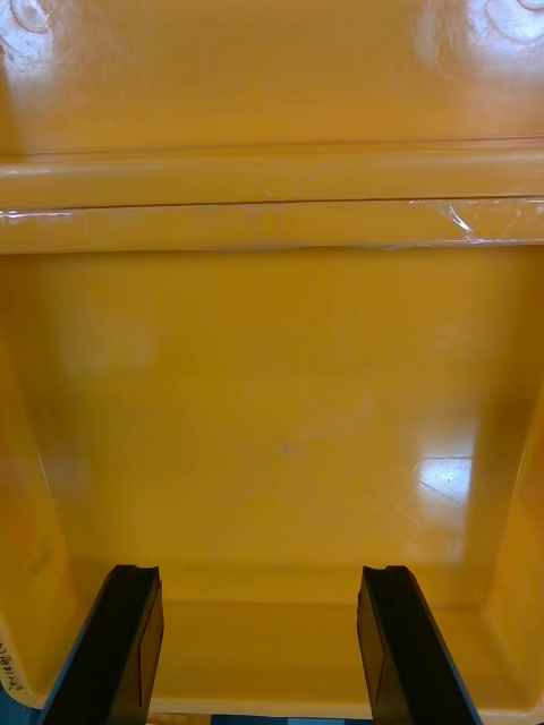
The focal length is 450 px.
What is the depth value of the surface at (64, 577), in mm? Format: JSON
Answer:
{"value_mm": 315}
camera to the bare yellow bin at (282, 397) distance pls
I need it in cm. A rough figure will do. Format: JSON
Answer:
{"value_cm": 26}
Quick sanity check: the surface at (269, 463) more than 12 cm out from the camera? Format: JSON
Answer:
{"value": true}
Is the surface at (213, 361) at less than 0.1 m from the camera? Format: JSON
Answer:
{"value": false}
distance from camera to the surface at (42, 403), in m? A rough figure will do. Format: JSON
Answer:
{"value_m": 0.27}
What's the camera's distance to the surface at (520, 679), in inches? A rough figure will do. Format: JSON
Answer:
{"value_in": 11}
